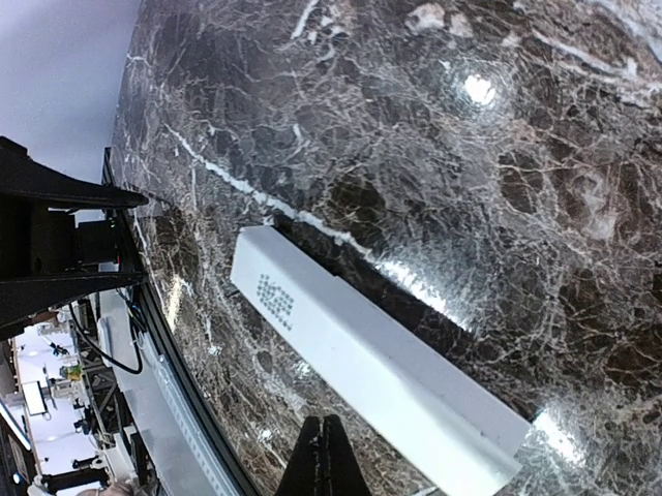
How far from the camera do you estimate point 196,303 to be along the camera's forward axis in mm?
280

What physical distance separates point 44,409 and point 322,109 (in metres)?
3.77

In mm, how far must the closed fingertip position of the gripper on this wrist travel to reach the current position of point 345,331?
37

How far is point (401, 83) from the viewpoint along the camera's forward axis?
121mm

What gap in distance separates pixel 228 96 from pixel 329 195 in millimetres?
114

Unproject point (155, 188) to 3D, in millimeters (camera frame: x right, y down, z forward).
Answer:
(-169, -61, 331)

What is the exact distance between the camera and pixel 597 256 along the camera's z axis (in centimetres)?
8.0

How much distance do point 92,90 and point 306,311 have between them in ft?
1.88

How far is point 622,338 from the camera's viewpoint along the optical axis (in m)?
0.07

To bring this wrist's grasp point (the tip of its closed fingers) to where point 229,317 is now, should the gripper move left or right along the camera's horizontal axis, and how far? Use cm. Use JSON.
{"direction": "left", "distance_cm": 6.5}

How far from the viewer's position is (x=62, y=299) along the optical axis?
12.0 centimetres

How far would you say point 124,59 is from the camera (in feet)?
1.51

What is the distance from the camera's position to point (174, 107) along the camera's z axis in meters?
0.28

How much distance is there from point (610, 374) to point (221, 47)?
275 mm

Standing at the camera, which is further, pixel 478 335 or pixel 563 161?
pixel 478 335

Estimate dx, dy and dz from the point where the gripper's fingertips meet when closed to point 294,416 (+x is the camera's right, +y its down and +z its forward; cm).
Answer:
(-1.7, 4.9, 10.2)

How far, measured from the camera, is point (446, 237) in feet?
0.38

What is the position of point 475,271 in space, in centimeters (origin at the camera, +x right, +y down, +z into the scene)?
(5.1, 0.7, 11.0)

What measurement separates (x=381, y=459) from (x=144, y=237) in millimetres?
350

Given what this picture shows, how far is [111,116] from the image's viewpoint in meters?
0.52

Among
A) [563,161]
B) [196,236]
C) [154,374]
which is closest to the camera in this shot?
[563,161]

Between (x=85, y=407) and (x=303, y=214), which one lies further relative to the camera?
(x=85, y=407)

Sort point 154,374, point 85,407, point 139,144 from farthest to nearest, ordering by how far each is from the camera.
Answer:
point 85,407, point 154,374, point 139,144

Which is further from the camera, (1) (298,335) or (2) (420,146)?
(1) (298,335)

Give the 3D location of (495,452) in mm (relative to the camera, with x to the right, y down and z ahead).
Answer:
(51, 60, 84)

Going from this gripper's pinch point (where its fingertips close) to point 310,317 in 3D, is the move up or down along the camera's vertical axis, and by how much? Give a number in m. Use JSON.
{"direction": "up", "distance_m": 0.025}

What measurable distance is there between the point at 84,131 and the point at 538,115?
0.66m
